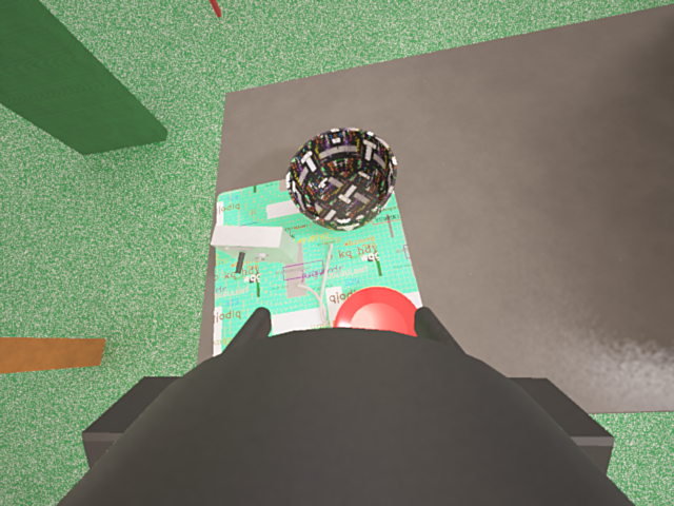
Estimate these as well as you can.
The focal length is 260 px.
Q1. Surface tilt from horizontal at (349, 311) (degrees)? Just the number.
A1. 31

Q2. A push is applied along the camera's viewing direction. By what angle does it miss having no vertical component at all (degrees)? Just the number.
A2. 69

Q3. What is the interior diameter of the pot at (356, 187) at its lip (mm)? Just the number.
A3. 163

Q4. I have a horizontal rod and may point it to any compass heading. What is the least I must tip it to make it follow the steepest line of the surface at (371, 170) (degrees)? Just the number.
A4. 64

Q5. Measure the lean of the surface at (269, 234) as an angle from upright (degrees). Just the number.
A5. 90

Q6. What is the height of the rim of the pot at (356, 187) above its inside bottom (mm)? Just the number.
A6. 80

